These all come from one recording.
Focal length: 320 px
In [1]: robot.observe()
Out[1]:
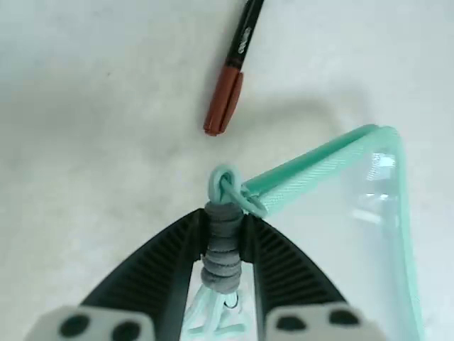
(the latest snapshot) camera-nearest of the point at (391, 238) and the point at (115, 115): the point at (115, 115)
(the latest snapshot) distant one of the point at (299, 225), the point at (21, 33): the point at (299, 225)
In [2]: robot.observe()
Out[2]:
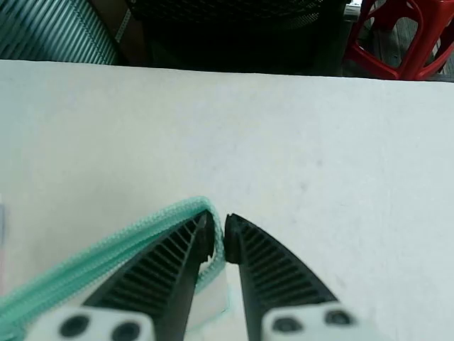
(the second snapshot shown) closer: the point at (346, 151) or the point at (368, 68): the point at (346, 151)
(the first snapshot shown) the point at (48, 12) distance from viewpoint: 17.2cm
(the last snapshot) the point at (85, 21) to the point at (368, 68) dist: 99.8cm
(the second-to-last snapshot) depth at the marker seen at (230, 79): 19.7cm
